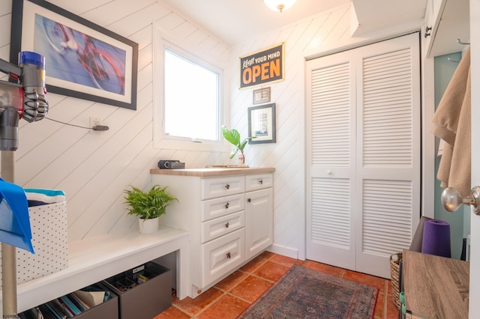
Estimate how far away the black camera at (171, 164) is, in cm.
191.2
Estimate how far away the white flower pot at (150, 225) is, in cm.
163.0
